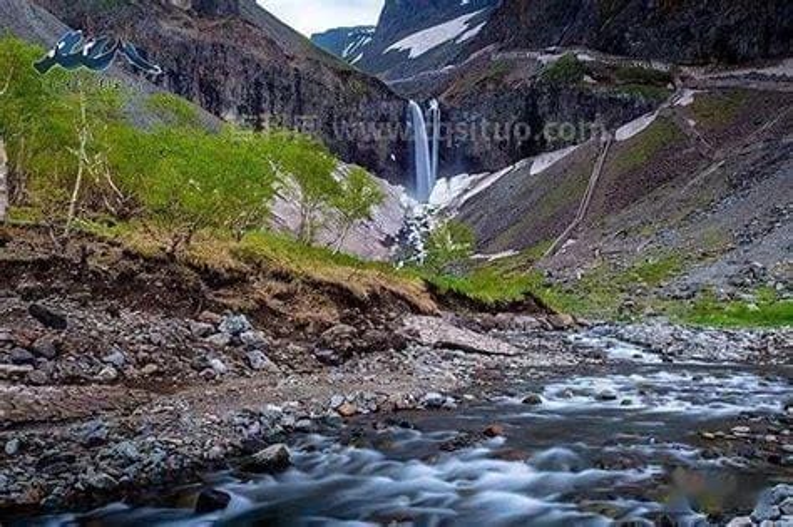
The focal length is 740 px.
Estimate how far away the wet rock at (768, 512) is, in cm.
832.4
